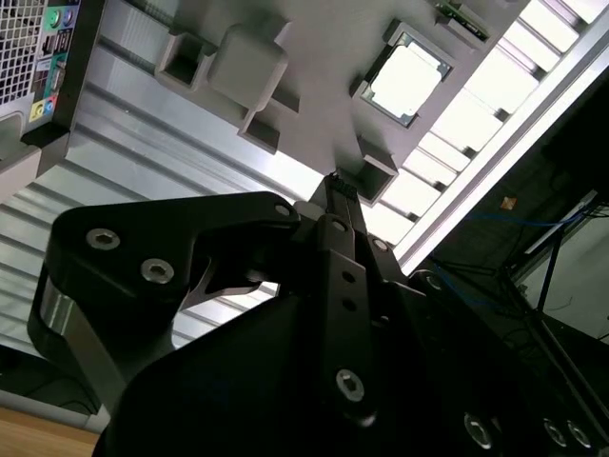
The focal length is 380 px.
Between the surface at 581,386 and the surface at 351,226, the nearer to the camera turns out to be the surface at 351,226.
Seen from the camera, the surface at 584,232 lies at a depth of 122 centimeters.
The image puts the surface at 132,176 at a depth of 35 centimeters.
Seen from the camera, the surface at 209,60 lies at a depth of 26 centimeters.
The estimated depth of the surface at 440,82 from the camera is 29 centimeters.
